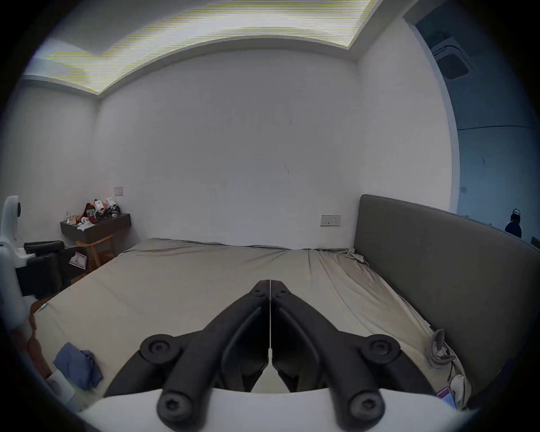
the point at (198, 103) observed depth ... 107 cm
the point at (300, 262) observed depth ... 110 cm
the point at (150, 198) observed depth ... 126 cm
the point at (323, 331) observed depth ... 5 cm
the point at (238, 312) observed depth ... 7 cm
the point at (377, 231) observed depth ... 96 cm
